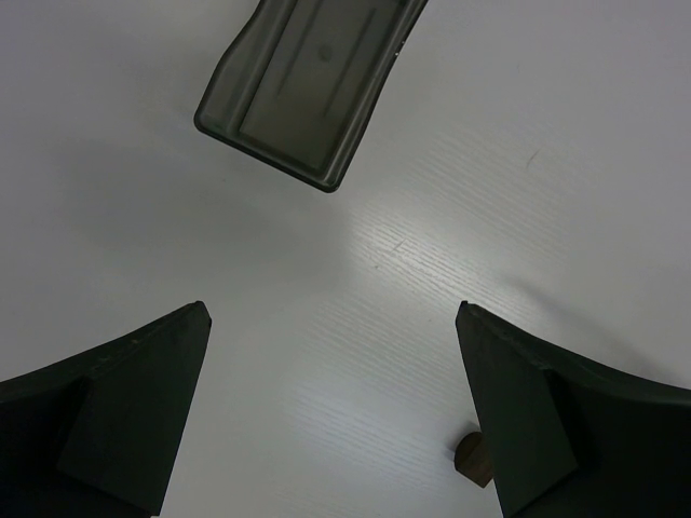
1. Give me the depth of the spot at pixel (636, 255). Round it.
32 centimetres or so.
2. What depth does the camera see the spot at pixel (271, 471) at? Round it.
About 31 centimetres from the camera.
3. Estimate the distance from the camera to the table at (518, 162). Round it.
The depth is 29 centimetres.
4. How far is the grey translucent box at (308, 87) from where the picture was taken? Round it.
Maybe 27 centimetres.
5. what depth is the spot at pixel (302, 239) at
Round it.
Estimated at 29 centimetres.
